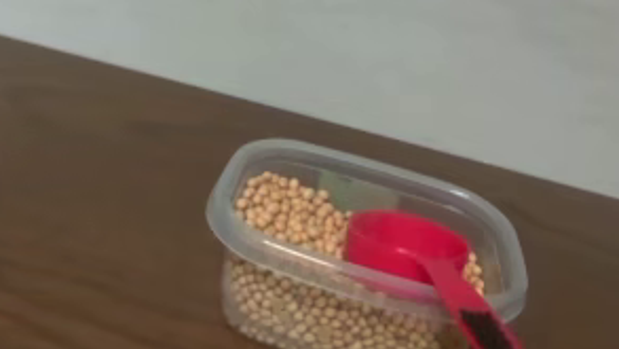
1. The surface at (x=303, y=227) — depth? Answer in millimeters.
351 millimeters from the camera.
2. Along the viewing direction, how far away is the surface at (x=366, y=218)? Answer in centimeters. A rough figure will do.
It's about 37 centimeters away.
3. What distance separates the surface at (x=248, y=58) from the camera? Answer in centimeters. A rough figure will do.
It's roughly 60 centimeters from the lens.
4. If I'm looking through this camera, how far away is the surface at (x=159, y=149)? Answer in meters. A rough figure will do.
Approximately 0.51 meters.
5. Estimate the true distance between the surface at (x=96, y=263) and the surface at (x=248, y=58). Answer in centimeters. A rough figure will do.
About 28 centimeters, straight-line.
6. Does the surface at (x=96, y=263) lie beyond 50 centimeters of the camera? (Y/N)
N
